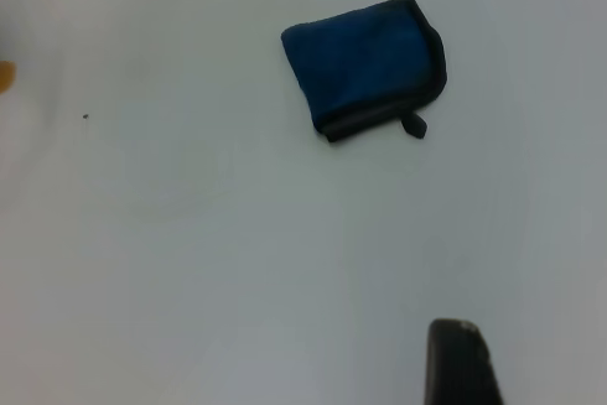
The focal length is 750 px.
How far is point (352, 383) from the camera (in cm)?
46.3
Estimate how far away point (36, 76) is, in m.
0.604
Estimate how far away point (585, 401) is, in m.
0.451
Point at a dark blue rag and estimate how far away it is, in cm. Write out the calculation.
Location: (368, 66)
Edges: (306, 95), (444, 59)
Apparent size = √((444 - 306)² + (95 - 59)²) = 143 px
True size ≈ 11.1 cm
Depth = focal length · true size / apparent size = 750 · 11.1 / 143 = 58.2 cm
